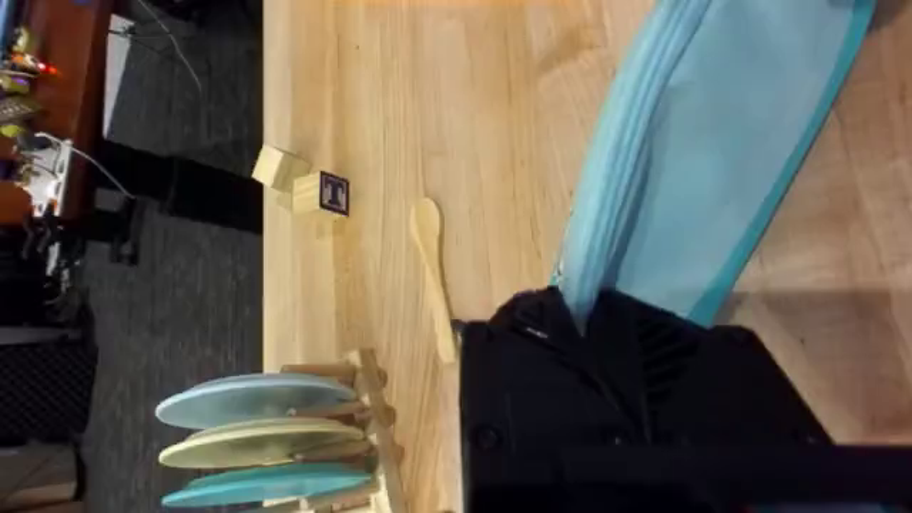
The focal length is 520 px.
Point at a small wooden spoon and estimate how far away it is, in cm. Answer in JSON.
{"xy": [425, 223], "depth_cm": 34.8}
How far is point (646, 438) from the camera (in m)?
0.108
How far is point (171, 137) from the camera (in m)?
2.389
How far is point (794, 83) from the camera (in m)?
0.213
